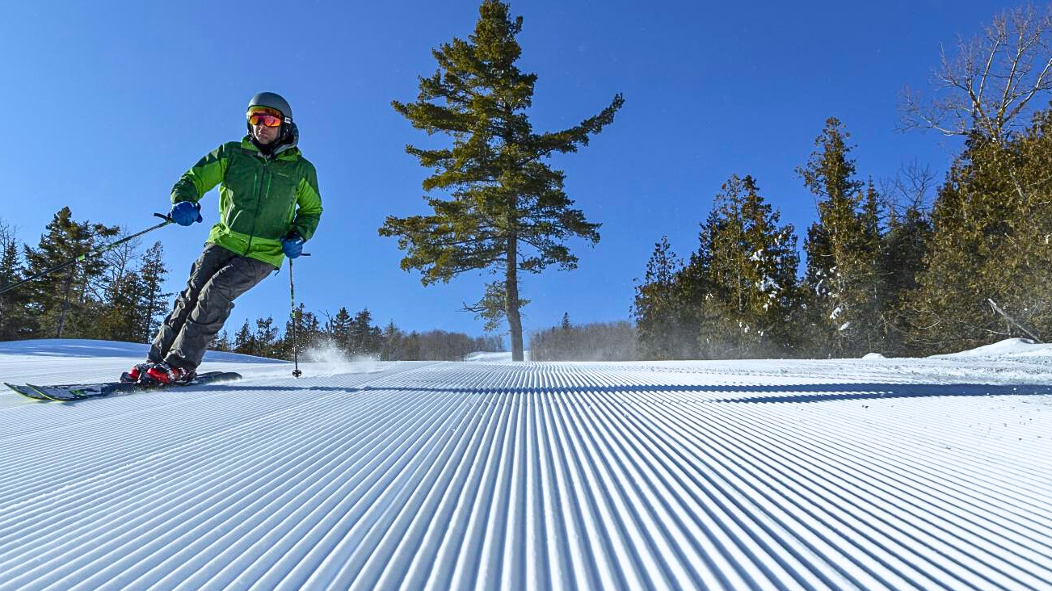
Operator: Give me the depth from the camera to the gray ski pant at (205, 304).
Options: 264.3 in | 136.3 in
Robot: 136.3 in
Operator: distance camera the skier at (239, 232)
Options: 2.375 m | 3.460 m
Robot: 3.460 m
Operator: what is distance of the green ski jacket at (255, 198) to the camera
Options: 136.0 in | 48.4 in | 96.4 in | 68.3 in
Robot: 136.0 in
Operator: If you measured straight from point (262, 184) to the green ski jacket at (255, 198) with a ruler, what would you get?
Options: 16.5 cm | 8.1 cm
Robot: 8.1 cm
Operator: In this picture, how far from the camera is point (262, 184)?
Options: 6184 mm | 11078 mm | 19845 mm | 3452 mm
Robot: 3452 mm
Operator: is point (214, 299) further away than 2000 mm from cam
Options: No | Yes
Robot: Yes
